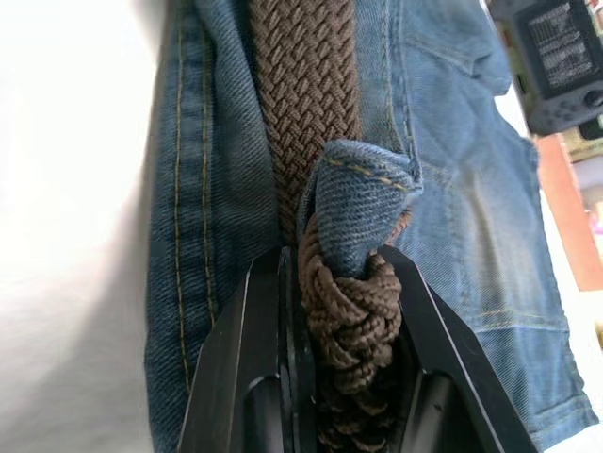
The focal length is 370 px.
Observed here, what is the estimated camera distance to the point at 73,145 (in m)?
0.09

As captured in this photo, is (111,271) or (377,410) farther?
(111,271)

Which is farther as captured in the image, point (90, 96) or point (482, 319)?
point (482, 319)

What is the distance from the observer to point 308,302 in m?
0.06

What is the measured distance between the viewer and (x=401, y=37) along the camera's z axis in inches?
8.97

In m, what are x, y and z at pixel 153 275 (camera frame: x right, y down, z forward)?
(-0.036, 0.013, 0.090)

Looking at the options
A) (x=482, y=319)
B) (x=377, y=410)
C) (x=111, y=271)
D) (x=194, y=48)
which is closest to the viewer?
(x=377, y=410)

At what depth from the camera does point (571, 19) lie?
47.6cm

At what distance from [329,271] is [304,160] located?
4.3 centimetres

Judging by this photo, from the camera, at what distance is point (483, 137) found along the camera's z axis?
0.29 meters

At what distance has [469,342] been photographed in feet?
0.20

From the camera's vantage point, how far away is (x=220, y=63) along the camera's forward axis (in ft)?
0.36

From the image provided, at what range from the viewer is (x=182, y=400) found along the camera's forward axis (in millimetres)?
84

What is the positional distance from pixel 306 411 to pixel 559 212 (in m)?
0.53

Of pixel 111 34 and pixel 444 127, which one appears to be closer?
pixel 111 34

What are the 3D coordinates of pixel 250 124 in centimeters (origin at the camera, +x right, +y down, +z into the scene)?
(-1.4, -2.7, 10.2)

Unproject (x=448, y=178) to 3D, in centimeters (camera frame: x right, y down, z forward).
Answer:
(9.5, -2.7, 23.2)

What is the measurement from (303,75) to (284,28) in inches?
0.59

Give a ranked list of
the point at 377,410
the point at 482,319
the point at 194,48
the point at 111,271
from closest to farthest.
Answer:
the point at 377,410 → the point at 111,271 → the point at 194,48 → the point at 482,319

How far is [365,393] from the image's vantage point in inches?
2.34

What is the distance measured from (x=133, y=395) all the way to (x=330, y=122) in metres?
0.08

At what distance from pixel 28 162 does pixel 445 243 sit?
0.19 meters
